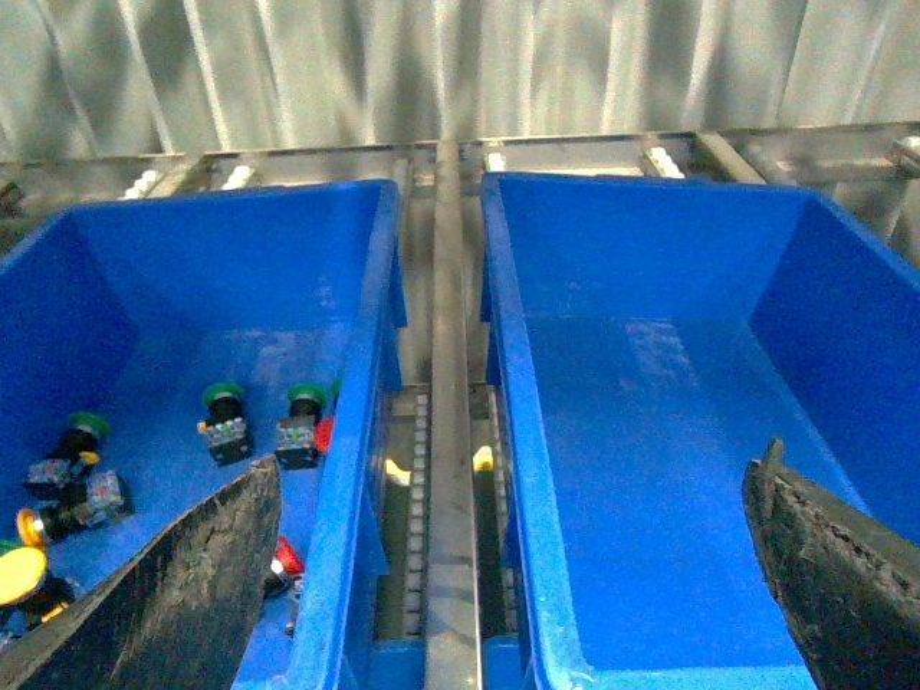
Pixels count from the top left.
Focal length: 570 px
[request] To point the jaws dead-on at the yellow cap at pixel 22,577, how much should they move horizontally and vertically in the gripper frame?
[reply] Left 277 mm, down 224 mm
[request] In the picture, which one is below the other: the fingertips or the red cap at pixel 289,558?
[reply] The red cap at pixel 289,558
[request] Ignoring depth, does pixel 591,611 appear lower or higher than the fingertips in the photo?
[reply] Lower
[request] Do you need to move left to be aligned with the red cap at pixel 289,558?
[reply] Yes
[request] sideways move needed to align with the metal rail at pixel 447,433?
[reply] Left 21 mm
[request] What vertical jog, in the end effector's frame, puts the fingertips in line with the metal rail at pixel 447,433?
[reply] Down 253 mm
